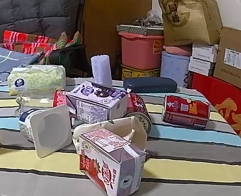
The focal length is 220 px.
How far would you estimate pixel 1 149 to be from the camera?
0.274m

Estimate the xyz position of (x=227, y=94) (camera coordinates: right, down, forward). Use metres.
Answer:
(0.512, -0.046, 0.980)

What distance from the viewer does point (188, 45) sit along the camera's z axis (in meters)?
1.104

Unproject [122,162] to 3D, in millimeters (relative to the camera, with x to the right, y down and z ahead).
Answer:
(2, 57, 191)

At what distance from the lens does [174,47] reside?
1.150 metres

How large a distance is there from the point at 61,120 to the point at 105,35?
3.299 feet

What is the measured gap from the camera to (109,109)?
0.263 meters

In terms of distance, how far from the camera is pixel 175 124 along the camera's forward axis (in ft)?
1.303

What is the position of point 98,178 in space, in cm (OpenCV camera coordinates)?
(-2.3, 8.3, 21.8)

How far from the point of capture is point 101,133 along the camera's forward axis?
23.7 cm

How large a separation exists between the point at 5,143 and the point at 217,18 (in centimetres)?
109.2

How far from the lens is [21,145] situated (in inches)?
11.30

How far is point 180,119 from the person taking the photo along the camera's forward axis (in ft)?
1.253

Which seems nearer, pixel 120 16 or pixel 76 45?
pixel 76 45

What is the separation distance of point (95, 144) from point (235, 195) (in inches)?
7.25

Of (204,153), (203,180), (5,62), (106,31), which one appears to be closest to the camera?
(203,180)

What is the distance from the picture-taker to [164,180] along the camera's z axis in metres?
0.248

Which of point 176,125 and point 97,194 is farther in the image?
point 176,125

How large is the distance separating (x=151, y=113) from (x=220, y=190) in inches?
8.72

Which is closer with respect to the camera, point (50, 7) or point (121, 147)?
point (121, 147)

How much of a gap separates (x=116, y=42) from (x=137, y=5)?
0.290m

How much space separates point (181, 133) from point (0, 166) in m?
0.284

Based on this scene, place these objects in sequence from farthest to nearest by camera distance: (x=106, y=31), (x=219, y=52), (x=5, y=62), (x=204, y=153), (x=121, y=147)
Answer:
(x=106, y=31)
(x=219, y=52)
(x=5, y=62)
(x=204, y=153)
(x=121, y=147)
